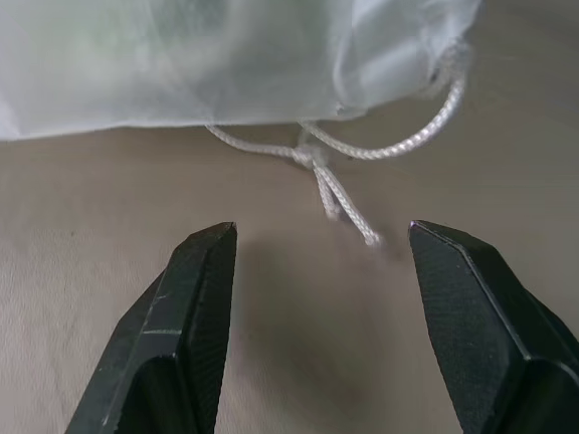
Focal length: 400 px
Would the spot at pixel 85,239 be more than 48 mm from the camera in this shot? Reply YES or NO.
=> YES
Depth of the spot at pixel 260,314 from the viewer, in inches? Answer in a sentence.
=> The depth of the spot at pixel 260,314 is 4.1 in.
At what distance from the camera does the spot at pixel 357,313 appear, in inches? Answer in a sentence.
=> The z-distance from the camera to the spot at pixel 357,313 is 4.2 in.
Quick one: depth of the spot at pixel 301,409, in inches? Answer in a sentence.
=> The spot at pixel 301,409 lies at roughly 3.7 in from the camera.
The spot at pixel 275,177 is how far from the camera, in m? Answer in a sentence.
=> Along the camera's viewing axis, the spot at pixel 275,177 is 0.126 m out.
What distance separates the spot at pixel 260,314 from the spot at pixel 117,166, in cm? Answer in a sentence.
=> A straight line from the spot at pixel 260,314 to the spot at pixel 117,166 would be 6.0 cm long.
